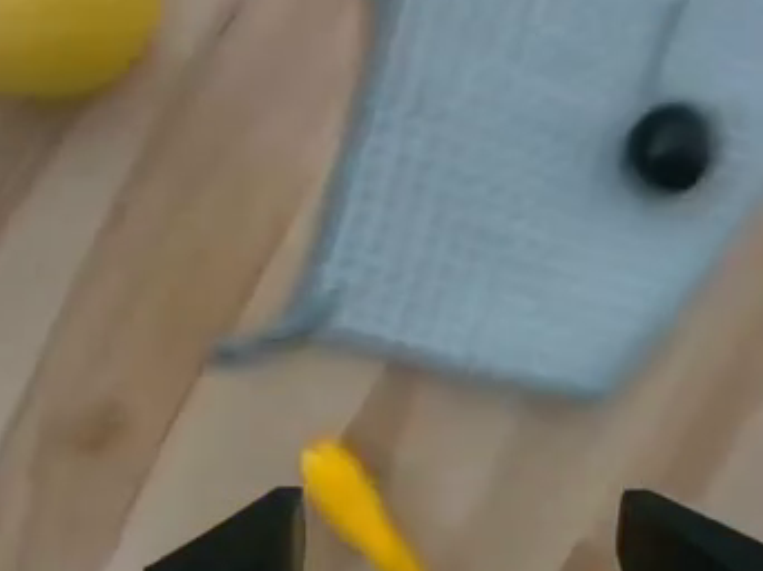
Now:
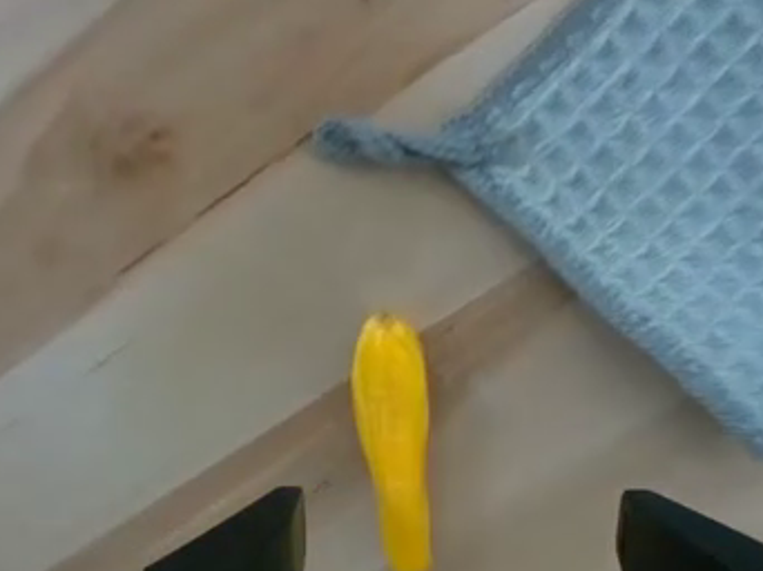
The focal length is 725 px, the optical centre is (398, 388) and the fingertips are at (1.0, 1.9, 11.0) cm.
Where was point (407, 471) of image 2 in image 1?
[380, 534]
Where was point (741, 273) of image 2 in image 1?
[517, 298]
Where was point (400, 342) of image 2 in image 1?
[330, 455]
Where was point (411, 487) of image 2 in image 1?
[388, 543]
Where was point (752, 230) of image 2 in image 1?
[510, 269]
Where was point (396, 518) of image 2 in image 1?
[390, 570]
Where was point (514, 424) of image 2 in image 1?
[435, 468]
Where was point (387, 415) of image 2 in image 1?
[346, 506]
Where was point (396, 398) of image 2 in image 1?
[346, 491]
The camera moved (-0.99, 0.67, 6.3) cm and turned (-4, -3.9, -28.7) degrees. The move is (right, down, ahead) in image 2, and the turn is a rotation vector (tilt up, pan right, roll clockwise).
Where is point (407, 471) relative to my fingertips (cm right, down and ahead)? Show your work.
In image 1: (380, 534)
Lens distortion: small
Corrected for the turn = (380, 534) rotated by (4, 3.9, 28.7) degrees = (373, 470)
Parallax in x = 373 - 407 = -34 px
Pixels from centre = 373 - 398 = -25 px
Depth = (focal length × move right - pixels from centre × move ahead) / parallax = (725 × (-0.99) - (-25) × 6.3) / (-34) = (-717.75 - (-157.5)) / (-34) = -560.25 / (-34) = 16.5 cm
Right of the camera = (x - centre x) × depth / focal length = (407 - 398) × 16.5 / 725 = 0.2 cm
Down from the camera = (y - centre y) × depth / focal length = (471 - 388) × 16.5 / 725 = 1.9 cm
Offset = (right, down, depth) - fingertips = (0.2, 1.9, 16.5) - (1.0, 1.9, 11.0) = (-0.8, 0.0, 5.5) cm
Is that point where the fingertips would close? no
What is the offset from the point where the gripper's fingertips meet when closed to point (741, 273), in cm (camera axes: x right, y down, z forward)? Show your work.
In image 1: (517, 298)
Lens distortion: small
Corrected for the turn = (517, 298) rotated by (4, 3.9, 28.7) degrees = (610, 329)
Parallax in x = 610 - 741 = -131 px
Pixels from centre = 610 - 398 = 212 px
Depth = (focal length × move right - pixels from centre × move ahead) / parallax = (725 × (-0.99) - 212 × 6.3) / (-131) = (-717.75 - 1335.6) / (-131) = -2053.35 / (-131) = 15.7 cm
Right of the camera = (x - centre x) × depth / focal length = (741 - 398) × 15.7 / 725 = 7.4 cm
Down from the camera = (y - centre y) × depth / focal length = (273 - 388) × 15.7 / 725 = -2.5 cm
Offset = (right, down, depth) - fingertips = (7.4, -2.5, 15.7) - (1.0, 1.9, 11.0) = (6.4, -4.4, 4.7) cm
Is that point where the fingertips would close? no
